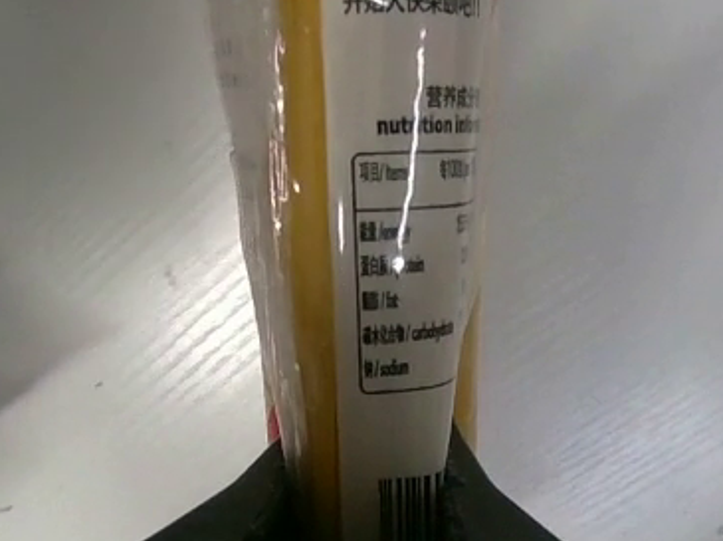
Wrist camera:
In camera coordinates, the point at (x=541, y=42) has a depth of 241 millimeters.
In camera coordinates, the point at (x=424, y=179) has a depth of 104 millimeters.
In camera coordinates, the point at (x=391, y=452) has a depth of 107 millimeters.
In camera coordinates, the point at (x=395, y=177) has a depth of 103 millimeters.
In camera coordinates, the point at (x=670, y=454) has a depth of 251 millimeters.
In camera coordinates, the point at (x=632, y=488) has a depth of 255 millimeters.
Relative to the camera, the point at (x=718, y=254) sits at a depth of 241 millimeters.
